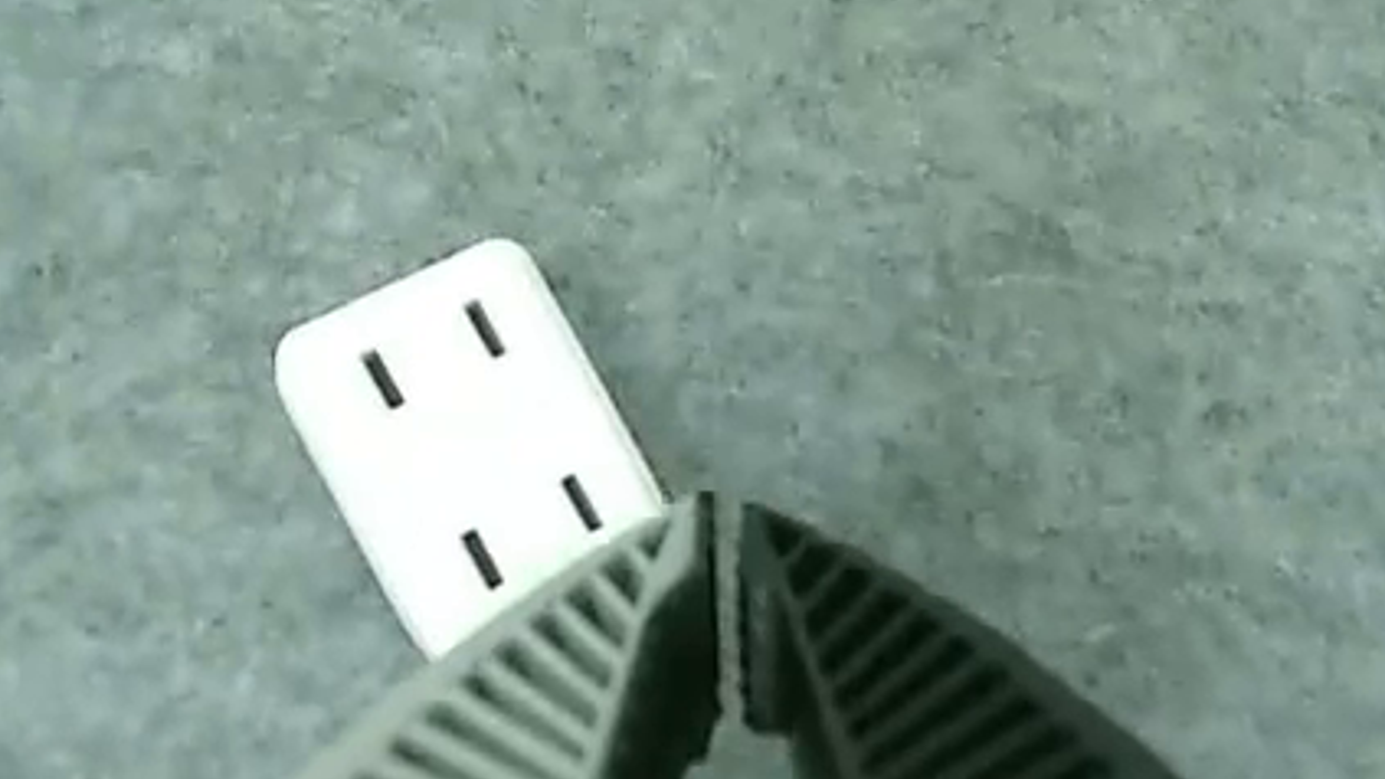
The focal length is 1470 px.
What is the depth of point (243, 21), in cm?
20.4
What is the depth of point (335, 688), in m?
0.17
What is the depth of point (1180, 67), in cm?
24.1
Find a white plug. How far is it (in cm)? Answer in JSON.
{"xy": [473, 453], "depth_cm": 16.6}
